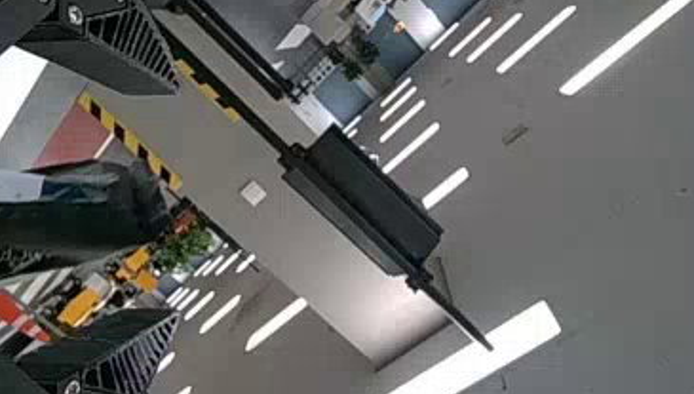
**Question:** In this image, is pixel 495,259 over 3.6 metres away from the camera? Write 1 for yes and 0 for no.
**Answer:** 0

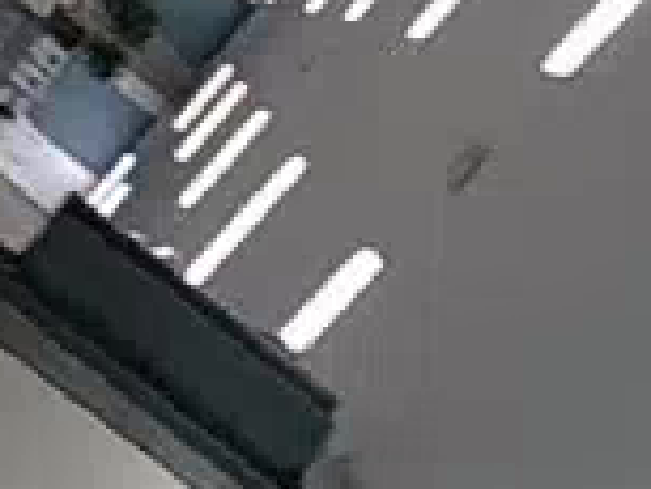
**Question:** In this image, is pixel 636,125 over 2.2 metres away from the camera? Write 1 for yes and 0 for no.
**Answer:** 1

